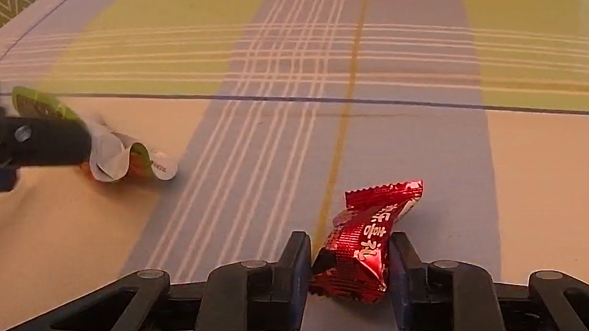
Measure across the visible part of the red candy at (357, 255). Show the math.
True span: about 3.9 cm
Endpoints: (342, 297), (384, 185)
Span in pixels = sqrt((384 - 342)^2 + (297 - 185)^2) = 120 px
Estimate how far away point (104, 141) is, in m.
0.19
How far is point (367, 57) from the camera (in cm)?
27.9
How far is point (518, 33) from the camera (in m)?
0.29
